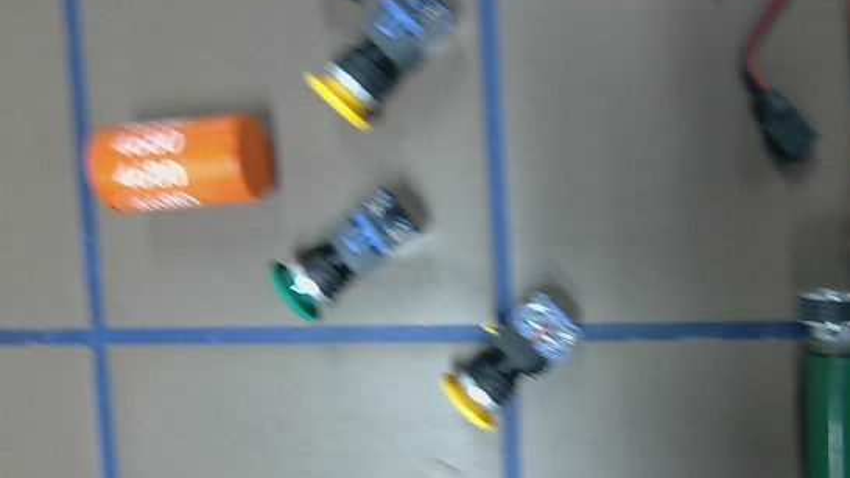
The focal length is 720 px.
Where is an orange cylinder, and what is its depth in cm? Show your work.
Pixel: (175, 164)
Edges: (176, 120), (183, 207)
Apparent size = √((183 - 176)² + (207 - 120)²) = 87 px
Physical size ≈ 4.6 cm
Distance from the camera = focal length · physical size / apparent size = 720 · 4.6 / 87 = 38.1 cm
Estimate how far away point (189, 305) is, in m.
0.419
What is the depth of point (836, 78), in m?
0.374
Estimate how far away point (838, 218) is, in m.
0.379
